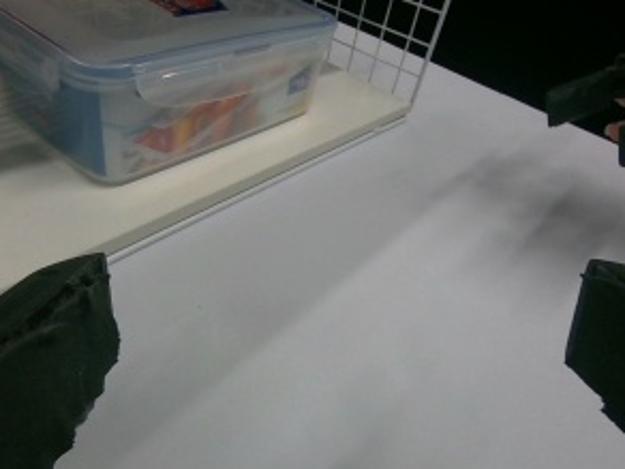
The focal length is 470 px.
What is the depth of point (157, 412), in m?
0.178
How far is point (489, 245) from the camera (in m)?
0.301
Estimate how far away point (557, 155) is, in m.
0.427
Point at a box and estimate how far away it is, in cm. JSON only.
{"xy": [155, 76], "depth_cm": 21.8}
